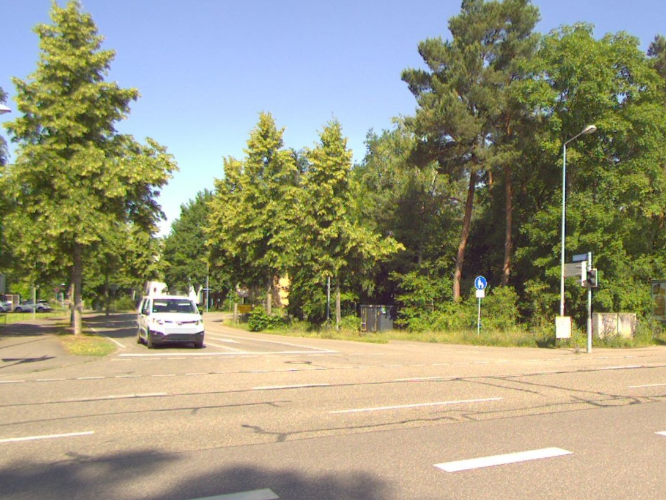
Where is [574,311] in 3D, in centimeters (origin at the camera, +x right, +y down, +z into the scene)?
(1158, 280, 2777)

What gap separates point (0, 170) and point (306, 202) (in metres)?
13.3

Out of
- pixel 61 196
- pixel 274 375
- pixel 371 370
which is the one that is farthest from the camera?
pixel 61 196

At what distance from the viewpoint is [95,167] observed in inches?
945

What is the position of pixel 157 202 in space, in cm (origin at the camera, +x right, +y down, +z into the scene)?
(-749, -190, 2701)

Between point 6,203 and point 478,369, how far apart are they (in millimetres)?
21114

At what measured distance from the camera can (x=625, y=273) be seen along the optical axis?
1187 inches

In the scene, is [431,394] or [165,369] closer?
[431,394]

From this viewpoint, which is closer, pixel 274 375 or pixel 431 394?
pixel 431 394

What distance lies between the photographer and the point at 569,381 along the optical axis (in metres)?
10.5

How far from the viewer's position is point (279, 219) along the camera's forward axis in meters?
39.2

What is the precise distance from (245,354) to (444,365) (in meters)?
5.93

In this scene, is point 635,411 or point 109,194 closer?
point 635,411

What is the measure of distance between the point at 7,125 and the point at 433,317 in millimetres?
21495

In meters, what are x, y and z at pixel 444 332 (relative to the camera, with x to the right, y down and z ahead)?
(5.27, 3.72, 27.69)

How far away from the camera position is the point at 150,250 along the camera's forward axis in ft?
250

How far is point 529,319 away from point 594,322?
3.63 meters

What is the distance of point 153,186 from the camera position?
1113 inches

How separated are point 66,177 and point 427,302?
19642mm

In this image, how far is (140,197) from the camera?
2649cm

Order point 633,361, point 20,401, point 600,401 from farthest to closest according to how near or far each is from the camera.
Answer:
point 633,361
point 20,401
point 600,401

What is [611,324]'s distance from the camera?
25.4 metres

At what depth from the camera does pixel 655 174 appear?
1087 inches
